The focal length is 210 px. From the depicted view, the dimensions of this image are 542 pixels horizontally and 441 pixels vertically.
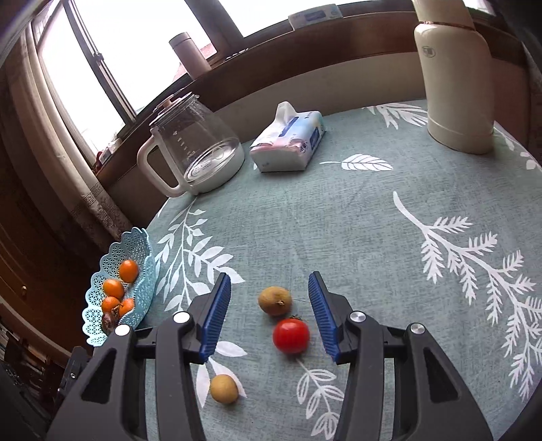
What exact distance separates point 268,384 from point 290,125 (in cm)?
35.5

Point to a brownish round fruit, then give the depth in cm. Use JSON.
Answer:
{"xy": [274, 300], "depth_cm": 16.7}

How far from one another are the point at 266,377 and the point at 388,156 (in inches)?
11.56

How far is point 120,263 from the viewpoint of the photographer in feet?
1.08

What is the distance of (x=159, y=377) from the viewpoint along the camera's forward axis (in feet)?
0.14

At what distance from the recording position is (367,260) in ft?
0.57

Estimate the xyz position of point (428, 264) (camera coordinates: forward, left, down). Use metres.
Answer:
(0.139, -0.136, 0.034)

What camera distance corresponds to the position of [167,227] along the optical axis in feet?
1.25

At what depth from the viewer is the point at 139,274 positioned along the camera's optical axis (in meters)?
0.32

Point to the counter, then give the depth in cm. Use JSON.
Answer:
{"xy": [339, 217], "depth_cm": 21.7}

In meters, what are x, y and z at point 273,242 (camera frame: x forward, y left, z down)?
(0.238, -0.004, 0.020)

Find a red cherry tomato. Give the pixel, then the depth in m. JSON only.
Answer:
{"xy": [291, 336], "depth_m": 0.139}

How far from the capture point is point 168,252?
32.1cm

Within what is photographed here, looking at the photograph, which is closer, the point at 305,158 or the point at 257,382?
the point at 257,382

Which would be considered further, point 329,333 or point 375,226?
point 375,226

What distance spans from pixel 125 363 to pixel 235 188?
338 millimetres

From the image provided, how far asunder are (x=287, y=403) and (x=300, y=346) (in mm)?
53

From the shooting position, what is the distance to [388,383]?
0.10 metres

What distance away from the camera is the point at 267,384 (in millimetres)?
136

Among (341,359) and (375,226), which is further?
(375,226)
